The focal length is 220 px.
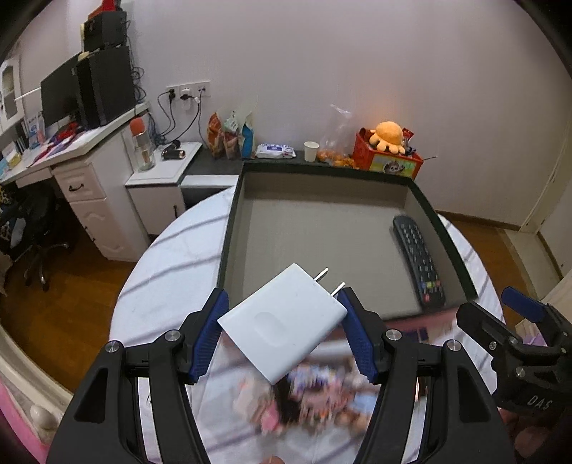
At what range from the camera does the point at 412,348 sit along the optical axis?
6.2 cm

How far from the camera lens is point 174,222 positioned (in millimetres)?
303

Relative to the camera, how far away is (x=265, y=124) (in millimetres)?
1032

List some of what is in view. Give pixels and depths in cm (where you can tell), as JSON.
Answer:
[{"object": "monitor", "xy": [60, 93]}, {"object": "orange plush", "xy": [391, 147], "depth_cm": 88.4}, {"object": "dark remote", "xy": [418, 260], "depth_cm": 25.3}, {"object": "paper cup", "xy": [311, 151], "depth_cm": 102.7}, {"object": "white charger plug", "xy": [282, 321], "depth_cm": 9.2}, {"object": "black box", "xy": [232, 221], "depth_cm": 24.1}]

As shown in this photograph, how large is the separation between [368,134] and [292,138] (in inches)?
15.63

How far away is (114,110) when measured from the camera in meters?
0.667

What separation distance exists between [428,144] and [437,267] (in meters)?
1.203

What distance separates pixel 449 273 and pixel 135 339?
0.379 metres

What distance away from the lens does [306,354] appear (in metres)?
0.085

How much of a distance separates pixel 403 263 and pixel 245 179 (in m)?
0.255

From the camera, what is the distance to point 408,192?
328mm

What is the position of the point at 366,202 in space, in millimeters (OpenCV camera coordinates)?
(143, -54, 345)

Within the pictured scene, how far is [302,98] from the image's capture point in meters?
0.925

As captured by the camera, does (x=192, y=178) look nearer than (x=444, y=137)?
Yes

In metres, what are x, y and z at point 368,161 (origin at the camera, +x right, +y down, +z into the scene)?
(0.413, -0.345, 0.939)

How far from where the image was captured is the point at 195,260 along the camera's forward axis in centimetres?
25.4

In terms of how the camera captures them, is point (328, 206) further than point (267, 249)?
Yes

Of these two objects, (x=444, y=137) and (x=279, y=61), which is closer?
(x=279, y=61)
